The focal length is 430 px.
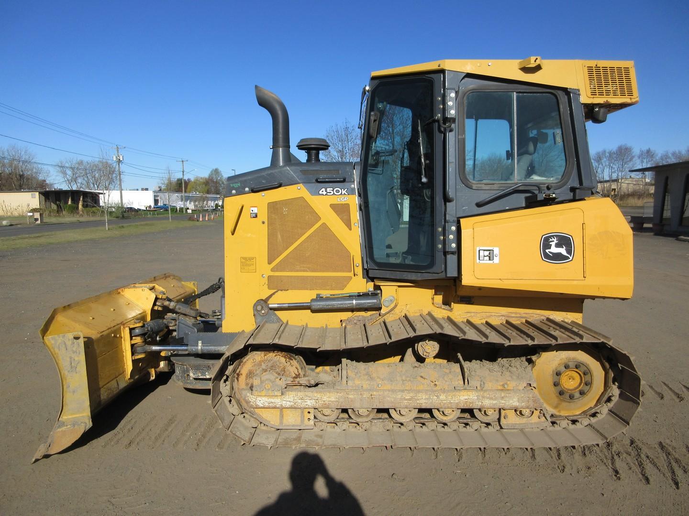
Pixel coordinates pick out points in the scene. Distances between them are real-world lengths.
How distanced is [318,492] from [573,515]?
1773 millimetres

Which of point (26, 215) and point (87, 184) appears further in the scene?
point (87, 184)

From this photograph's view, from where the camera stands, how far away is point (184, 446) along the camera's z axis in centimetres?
374

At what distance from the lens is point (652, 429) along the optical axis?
3.96m

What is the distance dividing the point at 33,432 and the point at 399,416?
3.29 m

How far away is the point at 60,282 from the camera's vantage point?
1041 centimetres

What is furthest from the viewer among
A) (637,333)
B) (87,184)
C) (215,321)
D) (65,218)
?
(87,184)

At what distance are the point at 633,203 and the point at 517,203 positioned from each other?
47.7 metres

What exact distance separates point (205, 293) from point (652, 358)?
19.5 ft

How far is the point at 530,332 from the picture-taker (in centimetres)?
336

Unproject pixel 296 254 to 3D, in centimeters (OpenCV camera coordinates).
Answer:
(-43, -3, 388)

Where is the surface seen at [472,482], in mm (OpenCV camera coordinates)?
(966, 1702, 3285)

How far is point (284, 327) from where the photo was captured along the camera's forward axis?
144 inches

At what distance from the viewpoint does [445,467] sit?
347 cm

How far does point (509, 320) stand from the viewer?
3.72 m

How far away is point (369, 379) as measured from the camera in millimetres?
3527

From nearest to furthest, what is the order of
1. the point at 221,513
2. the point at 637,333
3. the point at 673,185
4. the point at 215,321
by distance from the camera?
the point at 221,513 < the point at 215,321 < the point at 637,333 < the point at 673,185

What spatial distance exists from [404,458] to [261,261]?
208 cm

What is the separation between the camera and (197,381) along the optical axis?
13.3 feet

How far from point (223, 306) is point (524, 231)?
107 inches

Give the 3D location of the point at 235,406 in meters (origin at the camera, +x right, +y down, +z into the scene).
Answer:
(-0.91, 1.25, 3.63)

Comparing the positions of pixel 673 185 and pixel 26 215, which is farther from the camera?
pixel 26 215

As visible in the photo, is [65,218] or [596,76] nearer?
[596,76]
